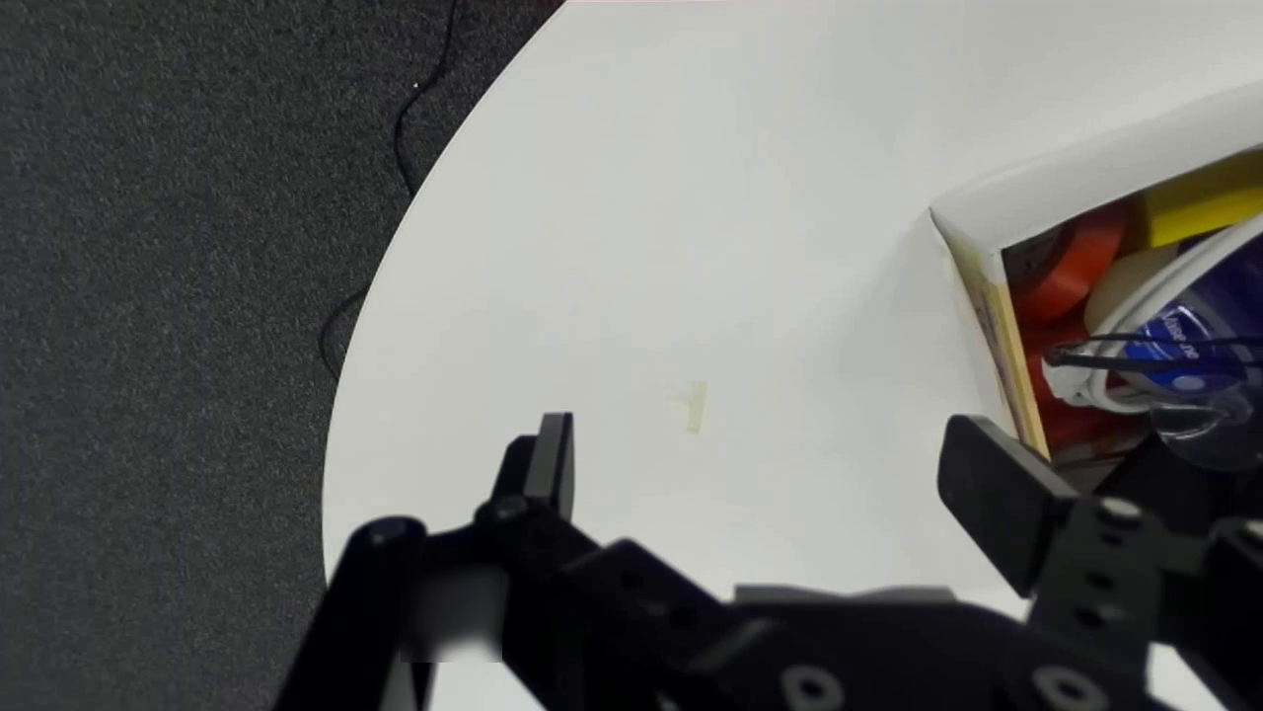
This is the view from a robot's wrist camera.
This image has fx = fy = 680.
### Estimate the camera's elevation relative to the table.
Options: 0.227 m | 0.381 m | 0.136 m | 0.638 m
0.381 m

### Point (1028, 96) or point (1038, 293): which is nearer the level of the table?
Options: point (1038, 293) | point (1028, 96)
point (1028, 96)

